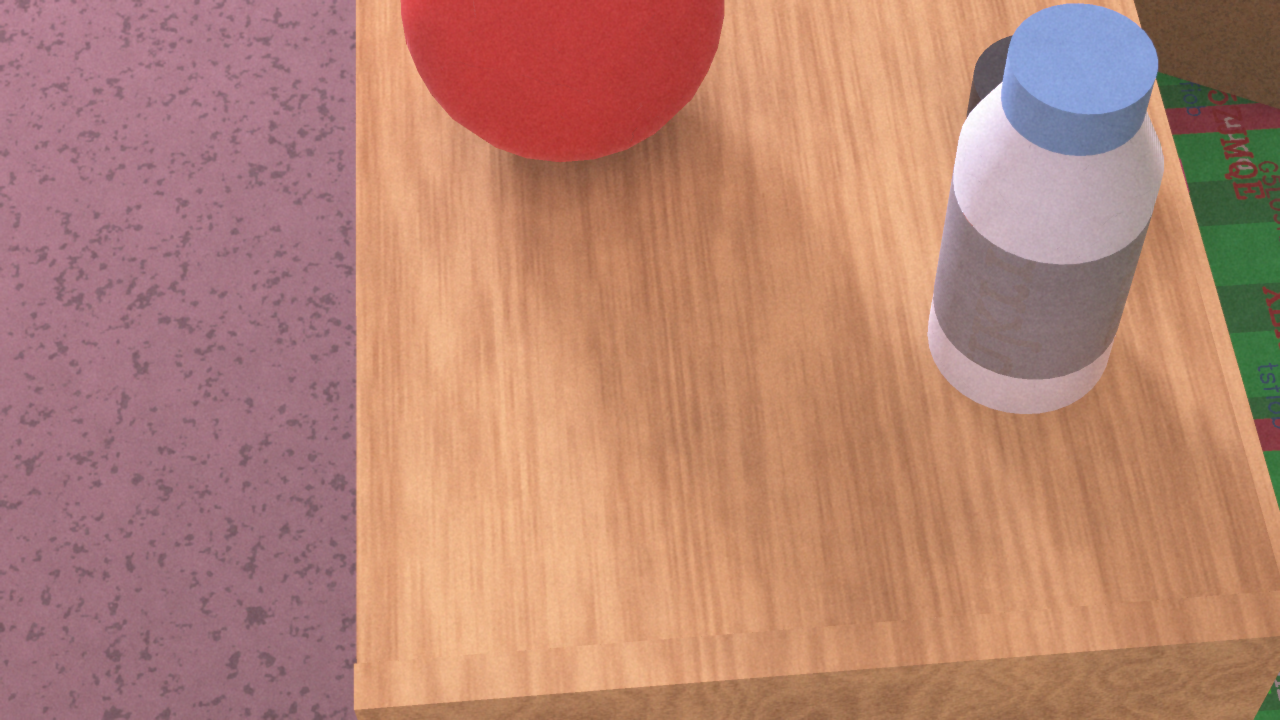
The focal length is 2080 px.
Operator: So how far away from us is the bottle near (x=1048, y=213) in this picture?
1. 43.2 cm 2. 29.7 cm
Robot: 1. 43.2 cm
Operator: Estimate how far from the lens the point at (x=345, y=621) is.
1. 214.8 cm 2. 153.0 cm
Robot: 2. 153.0 cm
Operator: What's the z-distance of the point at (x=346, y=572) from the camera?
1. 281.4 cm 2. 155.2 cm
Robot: 2. 155.2 cm
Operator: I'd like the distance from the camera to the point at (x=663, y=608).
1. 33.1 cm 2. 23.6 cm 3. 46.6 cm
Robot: 3. 46.6 cm
